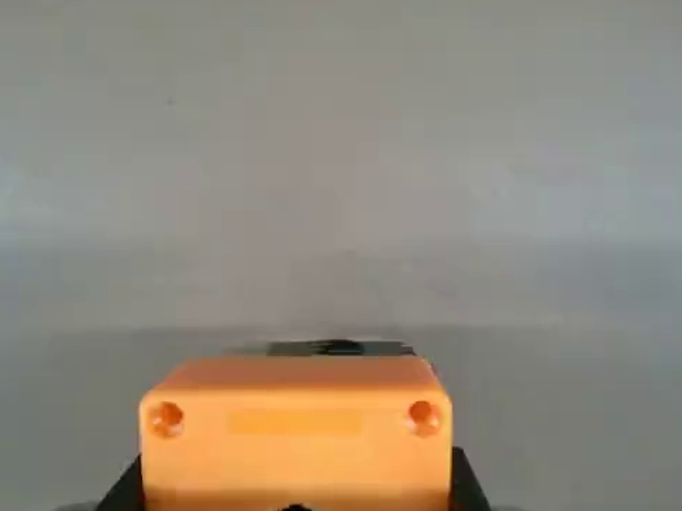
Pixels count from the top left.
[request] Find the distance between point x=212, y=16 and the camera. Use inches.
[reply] The camera is 10.0 inches from point x=212, y=16.
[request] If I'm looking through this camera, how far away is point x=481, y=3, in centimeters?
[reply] It's 26.2 centimeters away.
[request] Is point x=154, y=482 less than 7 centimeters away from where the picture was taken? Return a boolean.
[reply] False
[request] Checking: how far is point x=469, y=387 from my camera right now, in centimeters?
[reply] Looks like 26.6 centimeters.
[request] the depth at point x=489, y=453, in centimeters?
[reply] I'd estimate 26.7 centimeters.
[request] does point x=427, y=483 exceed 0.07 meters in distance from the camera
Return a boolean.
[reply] True
